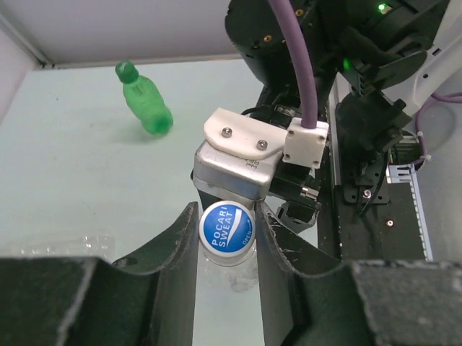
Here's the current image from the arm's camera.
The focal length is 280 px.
Q: For the green cap @ (125,70), is its width over 70 mm?
A: No.
Q: check: width of the green bottle @ (145,101) < 100 mm?
A: Yes.
Q: If you stretched a string from the green bottle @ (145,101) straight to the green cap @ (125,70), how long would it be?
A: Around 66 mm.
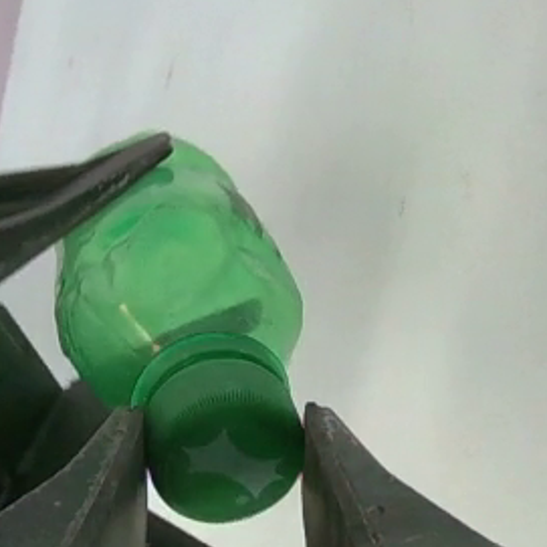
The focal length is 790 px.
Q: If you stretched a string from the green bottle @ (176,307) straight to the green cap @ (227,434), how long would it be?
A: Around 38 mm.
